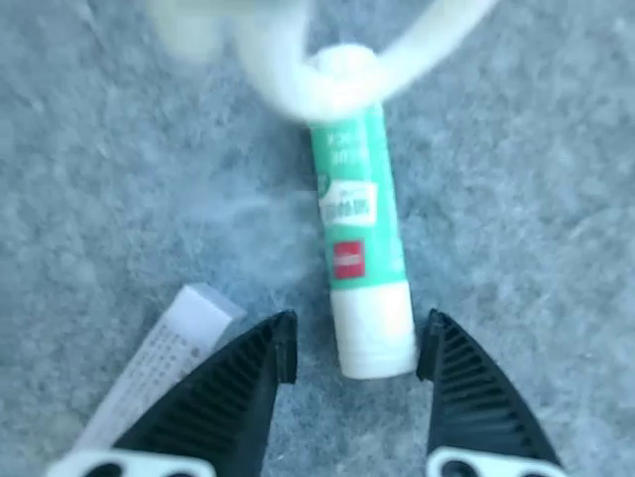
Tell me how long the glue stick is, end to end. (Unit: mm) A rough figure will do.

About 73 millimetres.

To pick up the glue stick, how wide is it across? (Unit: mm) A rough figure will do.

About 21 millimetres across.

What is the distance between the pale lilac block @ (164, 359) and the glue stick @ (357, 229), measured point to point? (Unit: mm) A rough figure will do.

The distance is about 65 millimetres.

